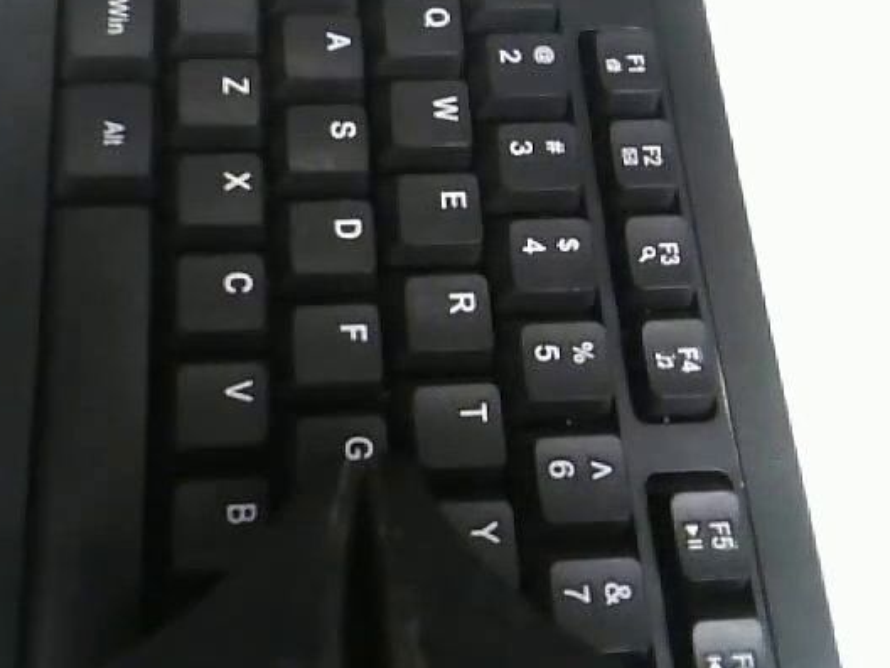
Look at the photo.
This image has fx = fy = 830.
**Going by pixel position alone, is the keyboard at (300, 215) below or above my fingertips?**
Above.

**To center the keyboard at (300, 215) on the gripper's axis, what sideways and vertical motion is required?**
Left: 10 mm; up: 41 mm.

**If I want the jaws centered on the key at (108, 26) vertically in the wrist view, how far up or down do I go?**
Up: 71 mm.

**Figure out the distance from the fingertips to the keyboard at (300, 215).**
Approximately 58 mm.

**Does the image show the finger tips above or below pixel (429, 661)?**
Above.

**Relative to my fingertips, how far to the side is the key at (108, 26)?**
Left: 45 mm.

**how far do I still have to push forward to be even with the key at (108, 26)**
Approximately 61 mm.

